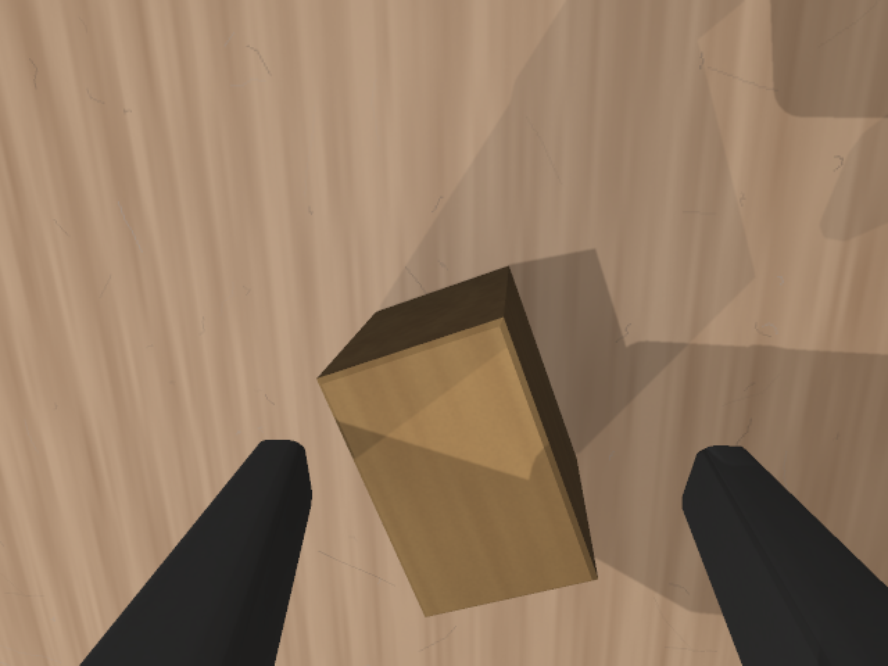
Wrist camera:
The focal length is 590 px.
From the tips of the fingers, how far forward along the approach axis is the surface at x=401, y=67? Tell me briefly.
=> I'd say 68 millimeters.
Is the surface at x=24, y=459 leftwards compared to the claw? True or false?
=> True.
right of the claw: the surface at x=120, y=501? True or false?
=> False.
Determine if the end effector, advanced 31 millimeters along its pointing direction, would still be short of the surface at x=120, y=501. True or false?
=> True.
